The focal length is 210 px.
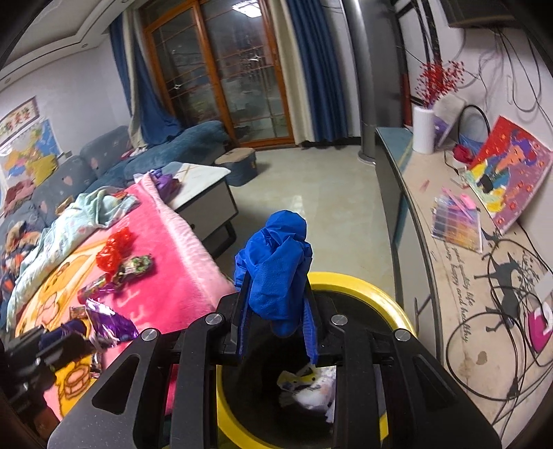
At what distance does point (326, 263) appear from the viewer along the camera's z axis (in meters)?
0.960

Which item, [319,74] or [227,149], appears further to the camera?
[227,149]

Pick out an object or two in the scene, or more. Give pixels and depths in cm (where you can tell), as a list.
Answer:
- TV cabinet [431, 262]: 34.0 cm
- white vase [423, 129]: 63.1 cm
- crumpled blue glove [276, 269]: 9.7 cm
- painting [508, 172]
- low coffee table [204, 193]: 88.9 cm

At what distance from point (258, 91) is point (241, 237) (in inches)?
70.13

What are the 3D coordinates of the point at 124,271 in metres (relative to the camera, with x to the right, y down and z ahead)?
(-0.261, 0.078, 0.295)

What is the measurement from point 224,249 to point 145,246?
78.5cm

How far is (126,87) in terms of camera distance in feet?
5.824

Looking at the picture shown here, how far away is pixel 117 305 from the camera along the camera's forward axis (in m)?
0.261

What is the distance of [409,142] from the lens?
0.795 metres

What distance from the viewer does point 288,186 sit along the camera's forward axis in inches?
61.56

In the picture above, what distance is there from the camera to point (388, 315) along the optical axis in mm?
229

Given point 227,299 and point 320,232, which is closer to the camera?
point 227,299

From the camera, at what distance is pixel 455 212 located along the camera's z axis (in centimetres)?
38.2

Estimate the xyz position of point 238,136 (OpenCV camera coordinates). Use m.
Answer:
(-0.458, -1.146, 2.497)

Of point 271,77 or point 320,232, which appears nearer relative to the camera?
point 320,232

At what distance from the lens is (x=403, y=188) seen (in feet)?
1.835

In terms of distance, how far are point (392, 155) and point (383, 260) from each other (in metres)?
0.471

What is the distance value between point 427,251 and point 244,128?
250.1 cm
